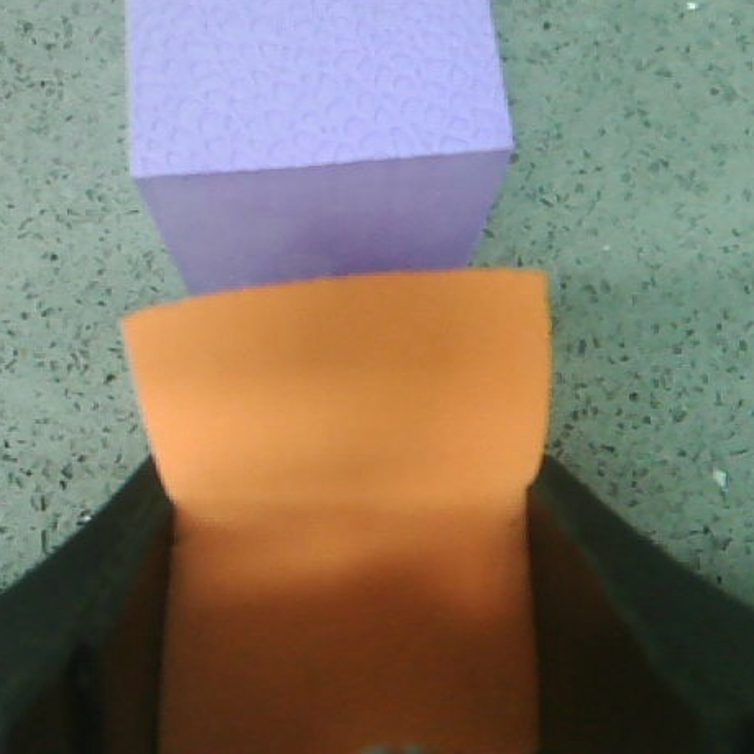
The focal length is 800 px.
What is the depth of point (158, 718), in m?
0.098
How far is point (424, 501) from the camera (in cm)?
10.2
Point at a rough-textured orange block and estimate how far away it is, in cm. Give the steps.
Position in the image: (345, 426)
Edge pixels: (178, 511), (524, 511)
Apparent size = 524 - 178 = 346 px
True size ≈ 4.4 cm
Distance from the camera = focal length * true size / apparent size = 800 * 4.4 / 346 = 10.2 cm
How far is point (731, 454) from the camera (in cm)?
16.9
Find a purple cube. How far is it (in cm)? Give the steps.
Position in the image: (321, 128)
Edge pixels: (131, 130), (509, 121)
Apparent size = sqrt((509 - 131)^2 + (130 - 121)^2) = 378 px
True size ≈ 5.9 cm
Distance from the camera = focal length * true size / apparent size = 800 * 5.9 / 378 = 12.5 cm
